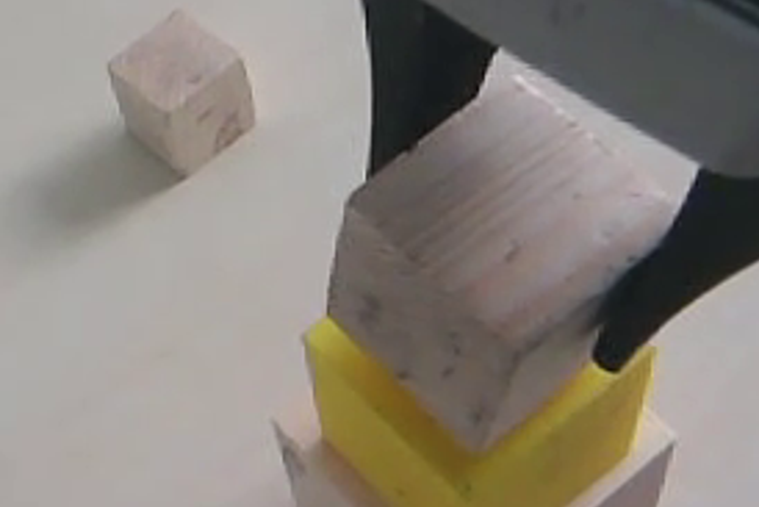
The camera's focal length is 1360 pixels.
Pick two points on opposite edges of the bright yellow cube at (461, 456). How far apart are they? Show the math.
Actual size ≈ 7.3 cm
Opposite edges: (332, 444), (610, 470)
Size in pixels = √((610 − 332)² + (470 − 444)²) = 279 px
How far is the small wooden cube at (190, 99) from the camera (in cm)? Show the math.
Actual size ≈ 5.3 cm
Opposite edges: (143, 39), (226, 146)
Size in pixels = √((226 − 143)² + (146 − 39)²) = 135 px
Distance from the camera = focal length × actual size ÷ size in pixels = 1360 × 5.3 ÷ 135 = 53.4 cm
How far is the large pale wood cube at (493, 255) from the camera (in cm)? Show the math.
Actual size ≈ 6.3 cm
Opposite edges: (386, 362), (604, 145)
Size in pixels = √((604 − 386)² + (362 − 145)²) = 308 px
Distance from the camera = focal length × actual size ÷ size in pixels = 1360 × 6.3 ÷ 308 = 27.8 cm
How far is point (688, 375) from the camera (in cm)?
46.7
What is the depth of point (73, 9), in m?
0.608
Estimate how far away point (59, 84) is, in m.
0.588
